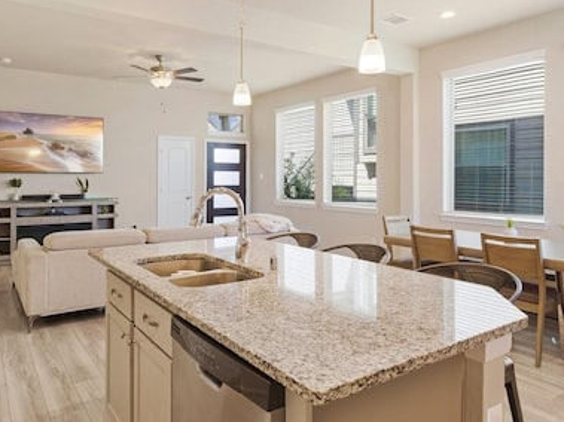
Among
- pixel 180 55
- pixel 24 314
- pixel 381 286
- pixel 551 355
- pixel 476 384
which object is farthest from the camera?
pixel 180 55

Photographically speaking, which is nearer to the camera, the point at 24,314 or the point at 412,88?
the point at 24,314

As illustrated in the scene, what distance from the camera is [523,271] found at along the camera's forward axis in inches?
130

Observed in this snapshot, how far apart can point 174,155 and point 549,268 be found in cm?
657

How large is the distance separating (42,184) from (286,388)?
23.5 ft

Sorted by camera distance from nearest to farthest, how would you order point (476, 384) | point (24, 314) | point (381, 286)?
1. point (476, 384)
2. point (381, 286)
3. point (24, 314)

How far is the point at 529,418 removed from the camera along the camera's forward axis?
8.55 feet

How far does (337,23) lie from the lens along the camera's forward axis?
4921mm

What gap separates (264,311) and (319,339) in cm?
29

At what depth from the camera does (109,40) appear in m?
5.23

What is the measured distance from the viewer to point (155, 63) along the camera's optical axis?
6191 mm

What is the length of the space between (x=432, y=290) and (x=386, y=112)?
16.1ft

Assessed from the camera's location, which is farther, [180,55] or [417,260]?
[180,55]

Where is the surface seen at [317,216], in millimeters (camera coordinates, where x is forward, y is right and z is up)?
(7660, 589, -70)

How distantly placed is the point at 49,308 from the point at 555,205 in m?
4.86

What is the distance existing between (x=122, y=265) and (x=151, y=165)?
622cm

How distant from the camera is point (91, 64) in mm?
6406

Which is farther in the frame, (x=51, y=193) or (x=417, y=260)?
(x=51, y=193)

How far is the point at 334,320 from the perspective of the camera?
1.43 metres

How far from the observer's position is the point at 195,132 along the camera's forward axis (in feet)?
28.1

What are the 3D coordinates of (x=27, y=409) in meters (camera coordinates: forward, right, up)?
(2.68, -1.45, -1.12)

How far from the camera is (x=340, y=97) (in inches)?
278

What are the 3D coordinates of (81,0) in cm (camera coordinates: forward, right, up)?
(357, -161, 169)
